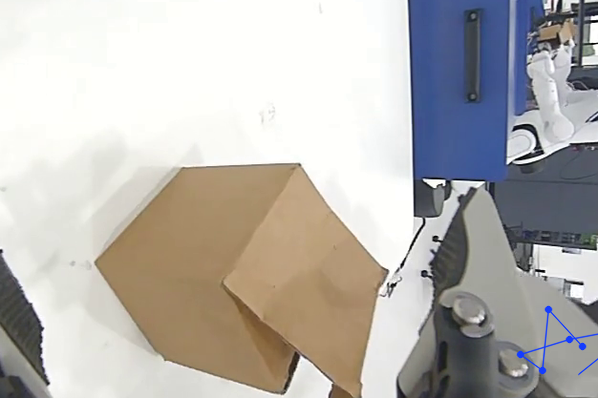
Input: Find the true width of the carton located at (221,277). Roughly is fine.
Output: 14 centimeters
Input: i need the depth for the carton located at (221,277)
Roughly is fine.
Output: 18 centimeters
